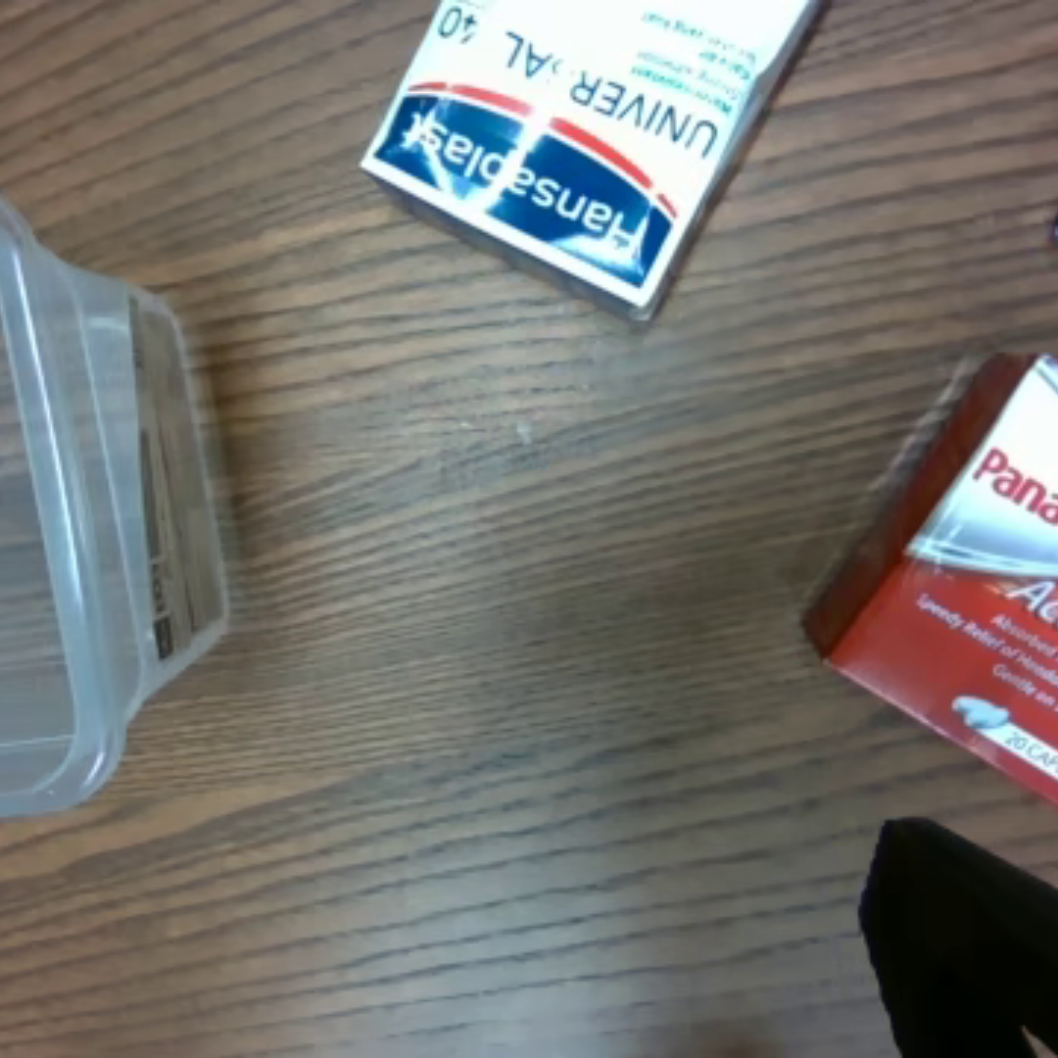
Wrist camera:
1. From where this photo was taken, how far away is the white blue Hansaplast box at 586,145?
~22.2 centimeters
